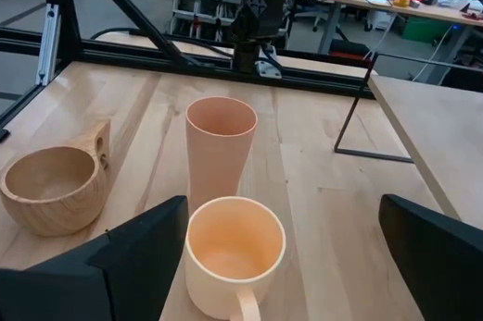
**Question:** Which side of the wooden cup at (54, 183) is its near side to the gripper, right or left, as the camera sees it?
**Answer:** right

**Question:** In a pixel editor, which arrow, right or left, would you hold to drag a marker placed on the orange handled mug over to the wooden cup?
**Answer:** left

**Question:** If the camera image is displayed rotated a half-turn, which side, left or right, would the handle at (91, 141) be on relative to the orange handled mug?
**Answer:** right

